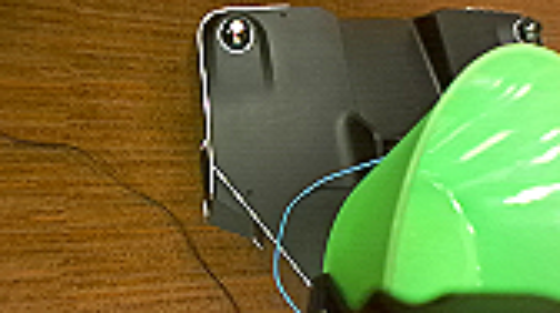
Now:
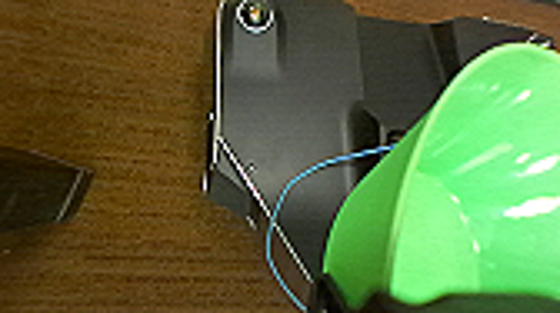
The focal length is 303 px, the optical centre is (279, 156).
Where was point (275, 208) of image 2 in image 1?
[278, 231]
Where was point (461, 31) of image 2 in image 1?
[446, 24]
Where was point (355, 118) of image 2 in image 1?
[347, 129]
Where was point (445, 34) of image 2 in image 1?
[429, 29]
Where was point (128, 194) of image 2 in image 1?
[130, 223]
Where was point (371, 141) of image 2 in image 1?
[367, 153]
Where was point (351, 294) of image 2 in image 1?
on the gripper
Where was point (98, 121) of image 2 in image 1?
[90, 155]
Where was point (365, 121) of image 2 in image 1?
[358, 132]
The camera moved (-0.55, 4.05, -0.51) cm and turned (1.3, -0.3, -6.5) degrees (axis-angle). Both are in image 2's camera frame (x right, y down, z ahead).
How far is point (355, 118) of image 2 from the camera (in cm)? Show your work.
In image 1: (347, 129)
Lens distortion: small
Corrected for the turn = (347, 129) rotated by (-1.3, 0.3, 6.5) degrees = (351, 144)
Shift in y = 144 - 118 = 26 px
Pixels from centre = 144 - 156 = -12 px
Depth = (focal length * move down - pixels from centre * move ahead) / shift = (303 * 4.05 - (-12) * (-0.51)) / 26 = (1227.15 - 6.12) / 26 = 1221.03 / 26 = 47.0 cm
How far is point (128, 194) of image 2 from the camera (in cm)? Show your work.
In image 1: (130, 223)
Lens distortion: small
Corrected for the turn = (130, 223) rotated by (-1.3, 0.3, 6.5) degrees = (124, 213)
Shift in y = 213 - 194 = 19 px
Pixels from centre = 213 - 156 = 57 px
Depth = (focal length * move down - pixels from centre * move ahead) / shift = (303 * 4.05 - 57 * (-0.51)) / 19 = (1227.15 - (-29.07)) / 19 = 1256.22 / 19 = 66.1 cm
